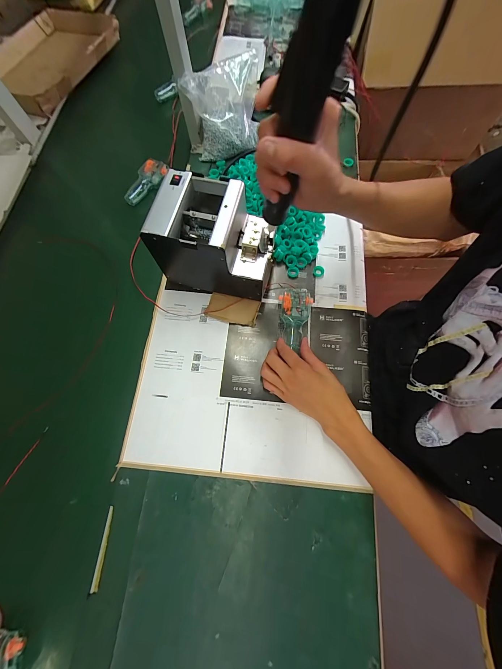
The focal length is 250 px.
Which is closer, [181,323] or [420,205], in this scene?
[420,205]

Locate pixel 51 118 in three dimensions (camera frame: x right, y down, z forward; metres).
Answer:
(-0.523, -0.564, 0.665)

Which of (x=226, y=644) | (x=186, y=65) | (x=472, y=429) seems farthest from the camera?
(x=186, y=65)

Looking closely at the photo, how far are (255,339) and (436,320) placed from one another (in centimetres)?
29.4

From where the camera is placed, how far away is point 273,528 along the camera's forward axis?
0.372 metres

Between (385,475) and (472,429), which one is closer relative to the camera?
(472,429)

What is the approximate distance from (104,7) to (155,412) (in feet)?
4.414

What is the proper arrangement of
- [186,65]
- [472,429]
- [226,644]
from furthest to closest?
[186,65]
[226,644]
[472,429]

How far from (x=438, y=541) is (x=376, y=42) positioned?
116.0cm

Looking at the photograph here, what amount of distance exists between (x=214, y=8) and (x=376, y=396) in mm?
1243

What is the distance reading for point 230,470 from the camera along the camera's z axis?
393mm

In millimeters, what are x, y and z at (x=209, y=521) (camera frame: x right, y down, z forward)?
(-60, 274, 373)

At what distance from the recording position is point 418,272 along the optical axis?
2.536 feet

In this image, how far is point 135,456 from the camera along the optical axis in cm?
39.9

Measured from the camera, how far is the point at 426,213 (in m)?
0.368

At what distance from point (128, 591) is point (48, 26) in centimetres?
144.2

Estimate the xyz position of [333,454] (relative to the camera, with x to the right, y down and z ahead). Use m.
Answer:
(0.130, 0.188, 0.400)

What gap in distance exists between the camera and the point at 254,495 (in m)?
0.383

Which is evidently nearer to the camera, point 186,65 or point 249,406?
point 249,406

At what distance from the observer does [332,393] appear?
375mm

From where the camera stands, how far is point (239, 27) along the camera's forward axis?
77.0cm

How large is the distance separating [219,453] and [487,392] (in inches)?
13.80

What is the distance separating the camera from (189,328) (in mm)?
468
